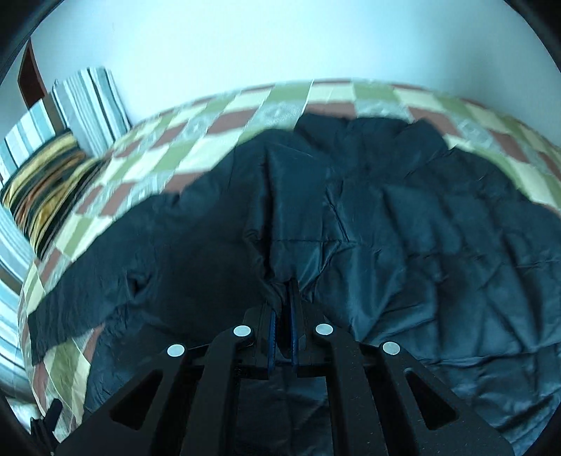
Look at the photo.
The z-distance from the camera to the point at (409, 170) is 18.9 centimeters.
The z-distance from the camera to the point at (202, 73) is 51.8 centimeters.
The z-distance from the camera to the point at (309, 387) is 11.1 centimeters.
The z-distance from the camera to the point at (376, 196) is 17.4 centimeters.
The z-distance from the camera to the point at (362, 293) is 13.6 centimeters.
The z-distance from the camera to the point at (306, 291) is 14.1 centimeters.
